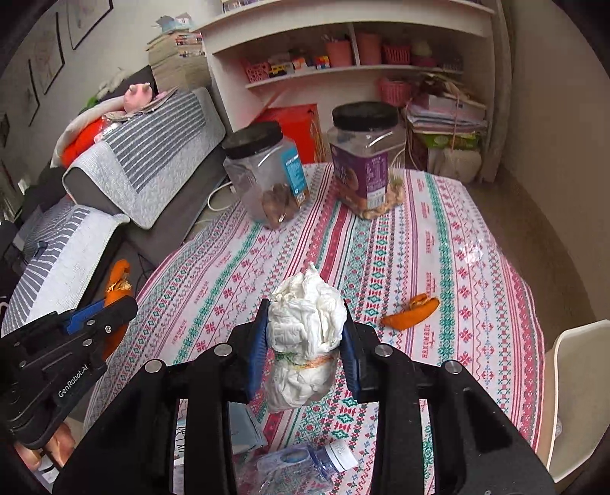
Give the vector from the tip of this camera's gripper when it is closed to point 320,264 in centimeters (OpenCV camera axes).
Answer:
(2.0, -1.4, 20.5)

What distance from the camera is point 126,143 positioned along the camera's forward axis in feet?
1.65

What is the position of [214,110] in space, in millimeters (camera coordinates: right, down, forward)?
(-434, -655, 916)

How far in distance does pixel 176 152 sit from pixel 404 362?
92.4cm

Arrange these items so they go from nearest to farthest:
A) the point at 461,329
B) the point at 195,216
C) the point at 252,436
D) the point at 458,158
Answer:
the point at 252,436 → the point at 461,329 → the point at 458,158 → the point at 195,216

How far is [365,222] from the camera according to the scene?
36.8 cm

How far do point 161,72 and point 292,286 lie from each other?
1165 mm

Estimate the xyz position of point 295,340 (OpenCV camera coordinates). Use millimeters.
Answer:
(-4, 38, 91)

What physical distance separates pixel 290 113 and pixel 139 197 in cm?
68.7

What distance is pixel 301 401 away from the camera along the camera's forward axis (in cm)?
8.9

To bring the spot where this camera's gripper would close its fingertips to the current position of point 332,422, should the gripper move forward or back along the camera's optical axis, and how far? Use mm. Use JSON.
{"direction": "forward", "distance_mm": 58}

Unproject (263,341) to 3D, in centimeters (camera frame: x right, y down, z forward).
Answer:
(-1.8, 3.9, 9.3)

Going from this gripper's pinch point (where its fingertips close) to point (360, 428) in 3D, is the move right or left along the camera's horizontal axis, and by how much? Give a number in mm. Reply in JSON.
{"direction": "right", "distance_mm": 53}

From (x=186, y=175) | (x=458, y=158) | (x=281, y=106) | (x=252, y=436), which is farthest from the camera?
(x=281, y=106)

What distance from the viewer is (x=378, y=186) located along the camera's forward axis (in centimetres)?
32.5

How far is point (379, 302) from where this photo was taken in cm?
27.0

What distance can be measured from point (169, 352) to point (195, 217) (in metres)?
0.73

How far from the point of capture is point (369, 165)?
29.4cm

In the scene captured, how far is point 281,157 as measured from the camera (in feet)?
1.08

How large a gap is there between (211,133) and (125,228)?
61.2cm

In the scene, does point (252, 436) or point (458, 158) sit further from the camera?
point (458, 158)

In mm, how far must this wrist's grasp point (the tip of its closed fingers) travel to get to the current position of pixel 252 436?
148

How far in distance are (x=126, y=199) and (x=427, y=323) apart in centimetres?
77.2

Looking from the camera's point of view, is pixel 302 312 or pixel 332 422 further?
pixel 332 422

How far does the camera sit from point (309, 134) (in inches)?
32.06

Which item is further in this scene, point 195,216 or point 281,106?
point 281,106

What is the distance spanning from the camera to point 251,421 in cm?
17.5
